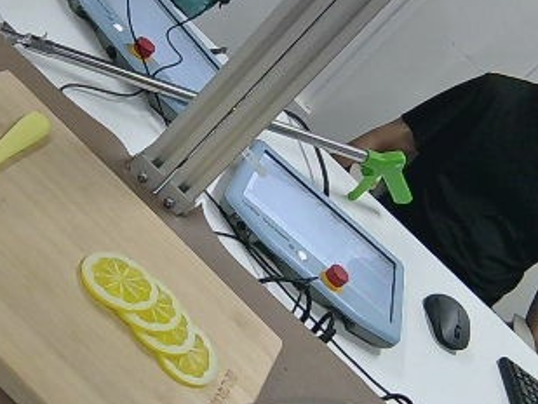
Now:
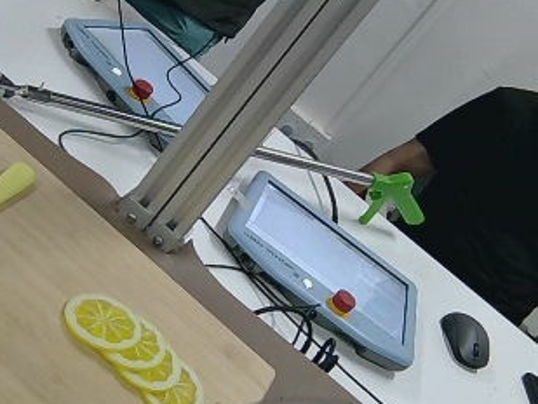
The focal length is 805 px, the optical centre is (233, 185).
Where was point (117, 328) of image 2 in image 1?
[134, 288]
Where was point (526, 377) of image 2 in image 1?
[502, 361]
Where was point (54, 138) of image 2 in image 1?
[60, 90]
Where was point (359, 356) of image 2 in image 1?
[348, 331]
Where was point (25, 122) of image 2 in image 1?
[36, 72]
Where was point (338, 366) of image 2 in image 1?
[333, 340]
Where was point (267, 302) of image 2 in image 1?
[263, 271]
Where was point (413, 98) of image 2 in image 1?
[396, 78]
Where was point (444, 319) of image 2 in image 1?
[427, 300]
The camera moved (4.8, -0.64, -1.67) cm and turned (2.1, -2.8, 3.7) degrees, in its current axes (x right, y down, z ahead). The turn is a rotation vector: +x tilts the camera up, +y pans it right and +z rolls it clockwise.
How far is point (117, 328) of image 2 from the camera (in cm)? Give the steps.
Match in image 1: (134, 288)
Lens distortion: small
Corrected for the turn = (134, 288) rotated by (-2.1, 2.8, -3.7) degrees = (181, 323)
Disparity in x = 181 - 117 = 64 px
Pixels from centre = 181 - 233 = -52 px
Depth = (focal length * move right - pixels from centre * move ahead) / disparity = (805 * 4.8 - (-52) * (-1.67)) / 64 = (3864 - 86.84) / 64 = 3777.16 / 64 = 59.0 cm
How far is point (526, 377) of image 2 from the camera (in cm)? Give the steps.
Match in image 1: (502, 361)
Lens distortion: small
Corrected for the turn = (502, 361) rotated by (-2.1, 2.8, -3.7) degrees = (561, 376)
Disparity in x = 561 - 526 = 35 px
Pixels from centre = 561 - 233 = 328 px
Depth = (focal length * move right - pixels from centre * move ahead) / disparity = (805 * 4.8 - 328 * (-1.67)) / 35 = (3864 - (-547.76)) / 35 = 4411.76 / 35 = 126.1 cm
